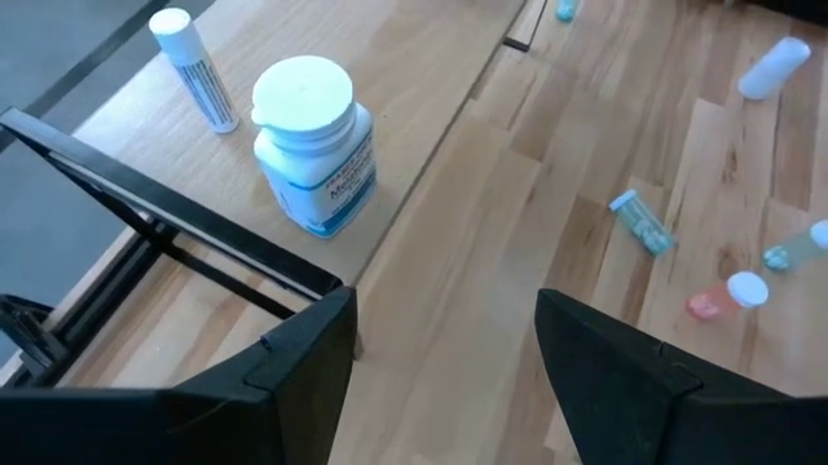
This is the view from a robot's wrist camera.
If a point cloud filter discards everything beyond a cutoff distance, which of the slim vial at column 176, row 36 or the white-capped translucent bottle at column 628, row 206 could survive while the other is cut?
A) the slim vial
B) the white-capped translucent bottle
A
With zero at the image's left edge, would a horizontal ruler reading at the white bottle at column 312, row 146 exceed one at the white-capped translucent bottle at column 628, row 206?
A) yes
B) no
B
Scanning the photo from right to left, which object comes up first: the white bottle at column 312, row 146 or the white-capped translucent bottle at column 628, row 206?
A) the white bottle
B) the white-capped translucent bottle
B
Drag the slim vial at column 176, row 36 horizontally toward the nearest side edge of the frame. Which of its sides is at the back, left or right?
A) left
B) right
B
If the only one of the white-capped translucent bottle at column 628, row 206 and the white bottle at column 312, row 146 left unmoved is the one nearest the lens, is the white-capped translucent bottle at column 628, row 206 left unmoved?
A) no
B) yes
A
